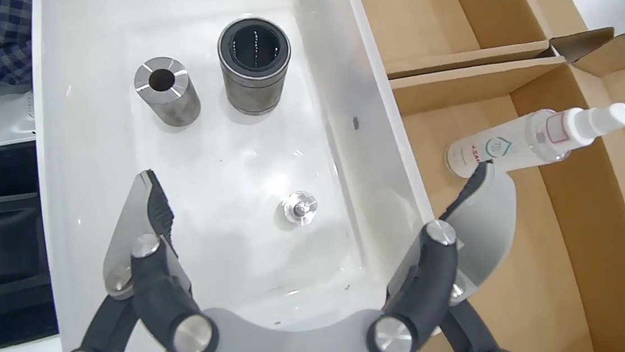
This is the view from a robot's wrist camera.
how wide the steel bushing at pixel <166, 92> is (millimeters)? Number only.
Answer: 36
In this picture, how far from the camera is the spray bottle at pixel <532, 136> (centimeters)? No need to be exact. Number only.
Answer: 18
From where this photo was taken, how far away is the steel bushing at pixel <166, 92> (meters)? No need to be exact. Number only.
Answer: 0.19
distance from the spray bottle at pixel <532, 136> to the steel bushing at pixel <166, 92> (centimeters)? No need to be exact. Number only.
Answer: 26
